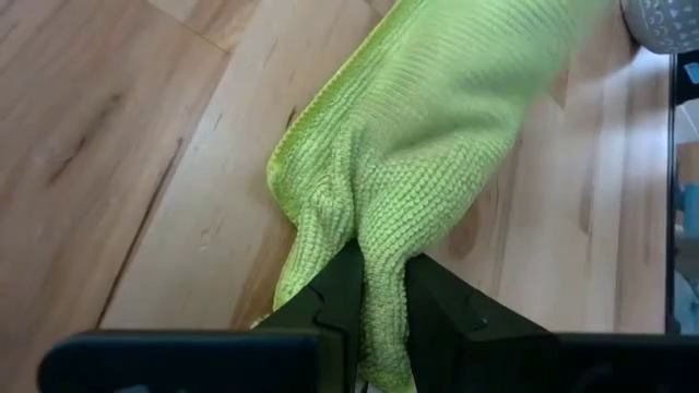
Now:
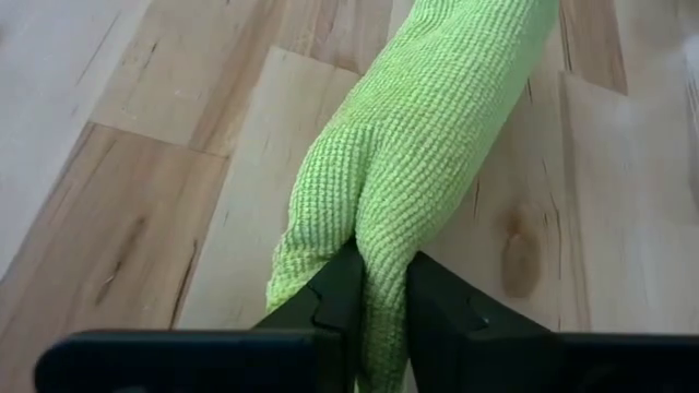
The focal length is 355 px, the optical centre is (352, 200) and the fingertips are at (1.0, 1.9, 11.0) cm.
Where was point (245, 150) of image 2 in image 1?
[248, 50]
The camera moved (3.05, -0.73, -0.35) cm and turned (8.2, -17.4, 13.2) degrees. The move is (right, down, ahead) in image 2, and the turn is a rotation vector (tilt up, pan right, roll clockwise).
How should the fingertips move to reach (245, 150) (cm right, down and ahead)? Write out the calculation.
Same point in image 1: (248, 50)
Lens distortion: small
With the camera's turn undone = (248, 50) rotated by (-8.2, 17.4, -13.2) degrees = (337, 126)
Disparity in x = 337 - 245 = 92 px
Pixels from centre = 337 - 352 = -15 px
Depth = (focal length · move right - pixels from centre · move ahead) / disparity = (355 · 3.05 - (-15) · (-0.35)) / 92 = (1082.75 - 5.25) / 92 = 1077.5 / 92 = 11.7 cm
Right of the camera = (x - centre x) · depth / focal length = (245 - 352) · 11.7 / 355 = -3.5 cm
Down from the camera = (y - centre y) · depth / focal length = (150 - 200) · 11.7 / 355 = -1.6 cm
From the fingertips = (right, down, depth) - fingertips = (-3.5, -1.6, 11.7) - (1.0, 1.9, 11.0) = (-4.5, -3.5, 0.7) cm
Is that point where the fingertips would close? no
